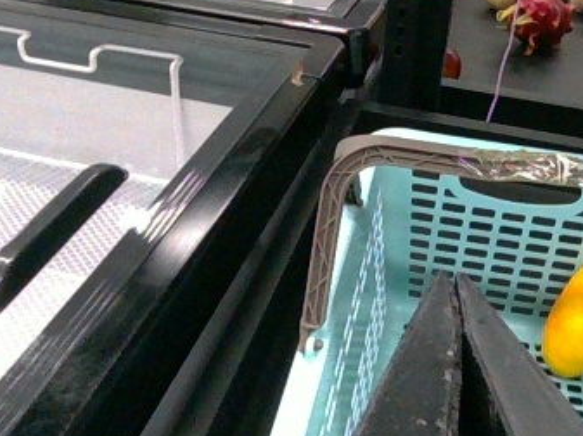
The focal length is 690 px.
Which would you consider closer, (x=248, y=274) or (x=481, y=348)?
(x=481, y=348)

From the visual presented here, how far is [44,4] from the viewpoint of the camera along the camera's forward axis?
93.7 centimetres

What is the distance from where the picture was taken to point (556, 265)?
63.7 cm

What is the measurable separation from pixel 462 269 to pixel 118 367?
1.137 feet

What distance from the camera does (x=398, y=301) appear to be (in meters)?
0.704

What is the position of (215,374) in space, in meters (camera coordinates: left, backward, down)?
(0.060, -0.583, 0.126)

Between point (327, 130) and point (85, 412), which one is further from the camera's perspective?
point (327, 130)

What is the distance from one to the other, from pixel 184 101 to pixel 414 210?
0.403 metres

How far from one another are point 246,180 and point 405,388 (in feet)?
1.838

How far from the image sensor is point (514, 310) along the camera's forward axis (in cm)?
68.0

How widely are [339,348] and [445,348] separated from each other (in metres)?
0.393

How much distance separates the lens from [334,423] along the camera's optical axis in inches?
18.28

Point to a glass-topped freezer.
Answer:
(33, 191)

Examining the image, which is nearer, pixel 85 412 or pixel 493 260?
pixel 85 412

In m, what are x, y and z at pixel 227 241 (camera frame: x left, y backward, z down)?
(0.053, -0.607, 0.019)

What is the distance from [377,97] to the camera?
932mm

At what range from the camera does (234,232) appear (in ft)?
2.027

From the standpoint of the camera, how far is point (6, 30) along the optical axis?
0.938m
